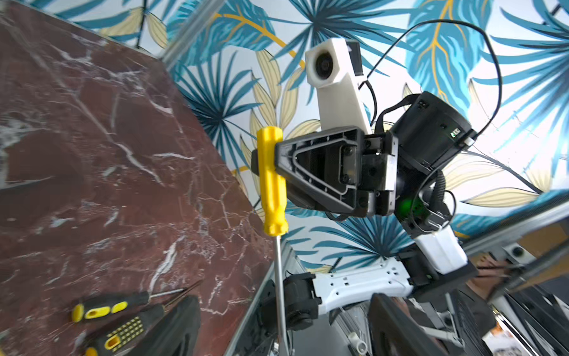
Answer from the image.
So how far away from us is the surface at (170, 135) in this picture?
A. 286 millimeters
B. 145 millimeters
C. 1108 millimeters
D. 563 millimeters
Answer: D. 563 millimeters
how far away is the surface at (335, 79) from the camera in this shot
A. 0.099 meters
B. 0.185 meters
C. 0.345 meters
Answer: B. 0.185 meters
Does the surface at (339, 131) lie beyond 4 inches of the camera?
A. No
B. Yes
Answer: B. Yes
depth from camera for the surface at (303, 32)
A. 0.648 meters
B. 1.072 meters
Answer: A. 0.648 meters
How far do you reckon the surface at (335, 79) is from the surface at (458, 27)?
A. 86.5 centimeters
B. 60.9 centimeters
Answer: B. 60.9 centimeters
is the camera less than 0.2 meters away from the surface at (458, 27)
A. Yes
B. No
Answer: B. No
